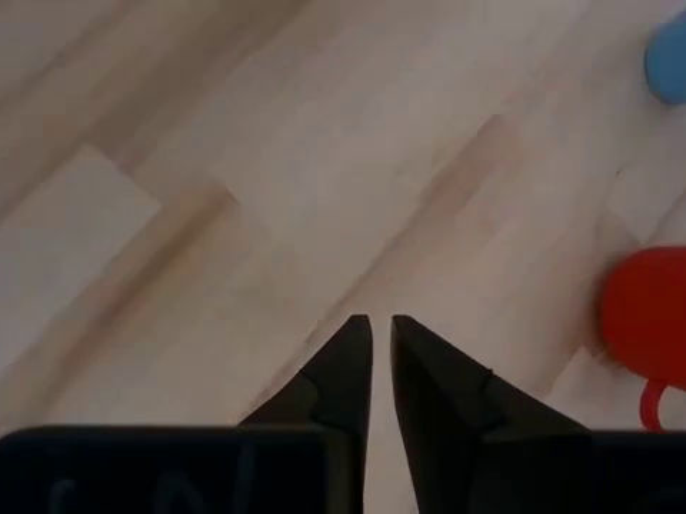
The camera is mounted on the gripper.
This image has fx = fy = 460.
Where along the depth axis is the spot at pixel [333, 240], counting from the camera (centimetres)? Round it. about 24 centimetres
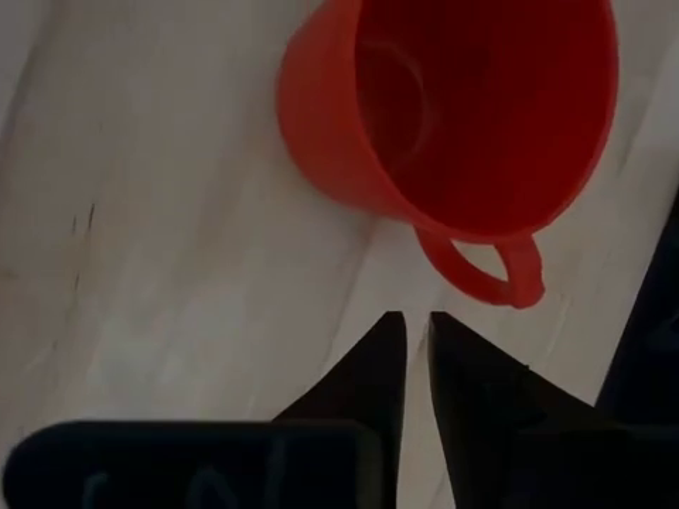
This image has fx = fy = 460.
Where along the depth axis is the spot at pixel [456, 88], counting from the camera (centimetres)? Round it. about 18 centimetres
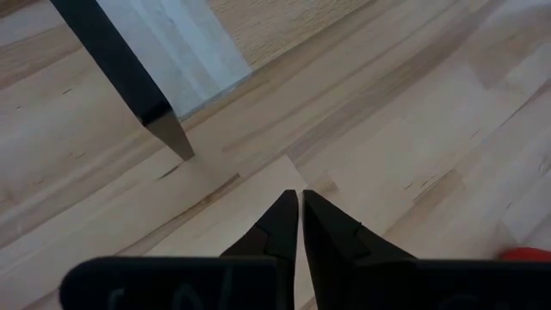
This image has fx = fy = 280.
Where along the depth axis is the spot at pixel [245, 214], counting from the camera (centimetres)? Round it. about 27 centimetres
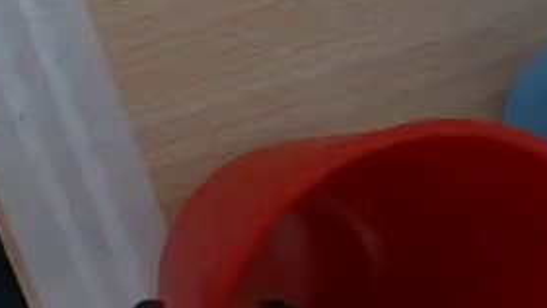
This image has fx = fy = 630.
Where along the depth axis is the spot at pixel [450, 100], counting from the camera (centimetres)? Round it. about 21 centimetres
